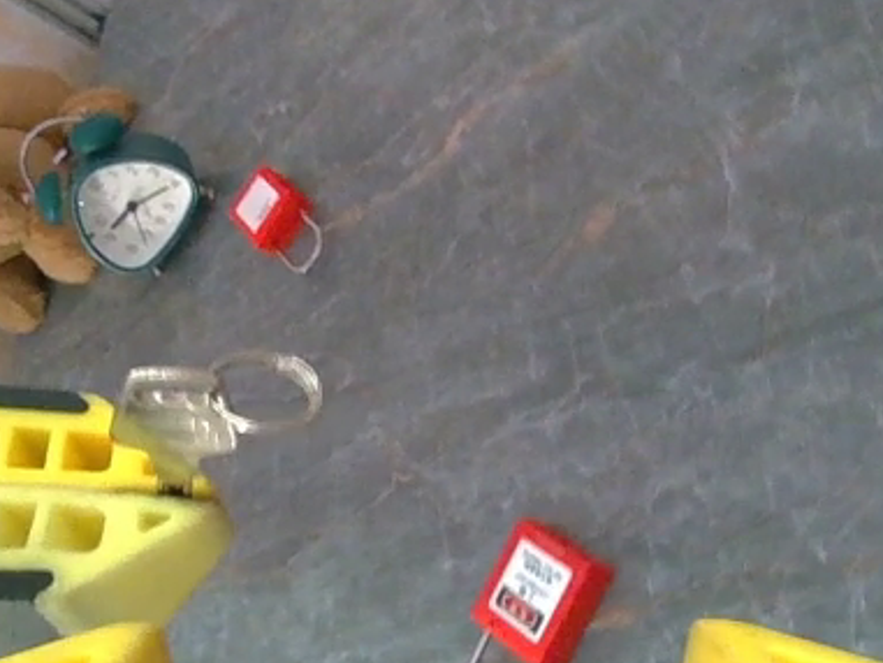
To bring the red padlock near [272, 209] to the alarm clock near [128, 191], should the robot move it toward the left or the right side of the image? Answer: left
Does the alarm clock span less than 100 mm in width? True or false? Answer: true
